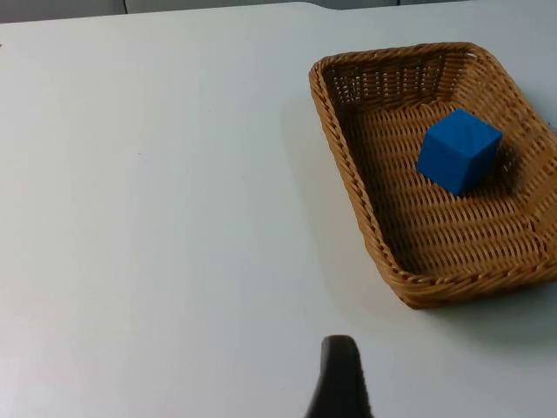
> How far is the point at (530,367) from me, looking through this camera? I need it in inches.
16.3 inches or so.
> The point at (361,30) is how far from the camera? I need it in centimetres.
Somewhere near 71.1 centimetres.
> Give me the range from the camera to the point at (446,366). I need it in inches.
16.3 inches.
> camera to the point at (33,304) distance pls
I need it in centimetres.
44.8 centimetres, roughly.
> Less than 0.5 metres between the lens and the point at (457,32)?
no
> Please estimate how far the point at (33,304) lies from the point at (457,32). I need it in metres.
About 0.597 metres apart.
